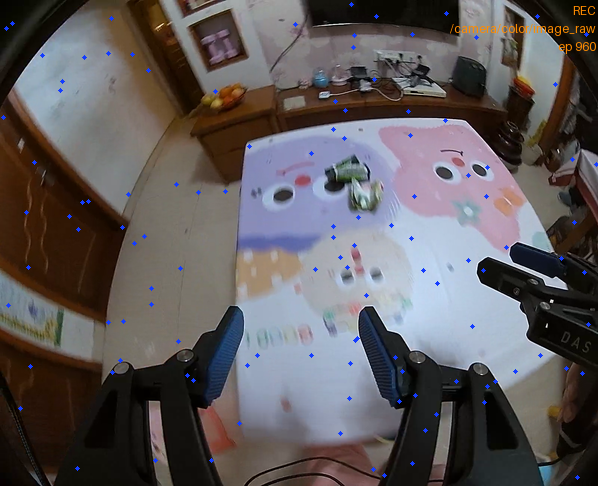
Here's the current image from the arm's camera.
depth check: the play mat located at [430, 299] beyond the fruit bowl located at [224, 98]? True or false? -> False.
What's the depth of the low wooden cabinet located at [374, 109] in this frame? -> Roughly 43.6 inches.
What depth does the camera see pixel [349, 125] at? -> Roughly 20.1 inches.
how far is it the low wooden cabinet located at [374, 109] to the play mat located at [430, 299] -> Roughly 49.3 inches.
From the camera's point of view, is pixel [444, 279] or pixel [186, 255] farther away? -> Pixel [186, 255].
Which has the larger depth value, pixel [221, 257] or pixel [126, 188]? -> Pixel [126, 188].
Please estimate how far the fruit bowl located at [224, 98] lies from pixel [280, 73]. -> Roughly 19.6 inches.
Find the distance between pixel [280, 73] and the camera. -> Roughly 47.9 inches.
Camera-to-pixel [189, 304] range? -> Roughly 43.8 inches.
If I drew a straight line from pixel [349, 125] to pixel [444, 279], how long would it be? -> Roughly 17.0 inches.
